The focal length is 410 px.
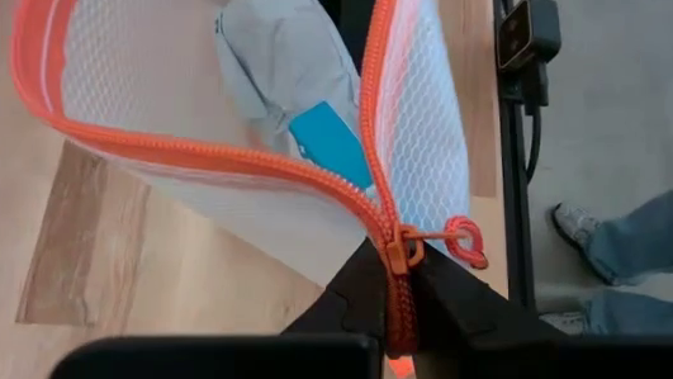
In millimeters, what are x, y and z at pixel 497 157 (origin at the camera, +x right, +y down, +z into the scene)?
(128, -25, 319)

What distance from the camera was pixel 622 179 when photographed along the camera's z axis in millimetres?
1271

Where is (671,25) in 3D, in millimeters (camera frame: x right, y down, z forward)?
(1276, -623, 1474)

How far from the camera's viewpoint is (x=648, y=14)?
1476 mm

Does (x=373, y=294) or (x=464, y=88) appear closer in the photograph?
(x=373, y=294)

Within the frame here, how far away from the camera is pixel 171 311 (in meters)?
0.263

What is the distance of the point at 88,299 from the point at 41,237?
0.165ft

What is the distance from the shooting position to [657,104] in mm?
1366

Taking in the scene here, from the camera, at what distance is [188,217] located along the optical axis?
28.0 centimetres

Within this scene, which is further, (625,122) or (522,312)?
(625,122)

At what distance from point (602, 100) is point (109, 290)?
1.551 metres

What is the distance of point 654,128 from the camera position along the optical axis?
133.6 cm

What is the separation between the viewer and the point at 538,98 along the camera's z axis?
300 mm

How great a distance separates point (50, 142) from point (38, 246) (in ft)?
0.229

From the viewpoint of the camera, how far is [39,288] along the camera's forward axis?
0.847 ft

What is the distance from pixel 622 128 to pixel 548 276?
0.613 meters

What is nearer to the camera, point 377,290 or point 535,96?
point 377,290
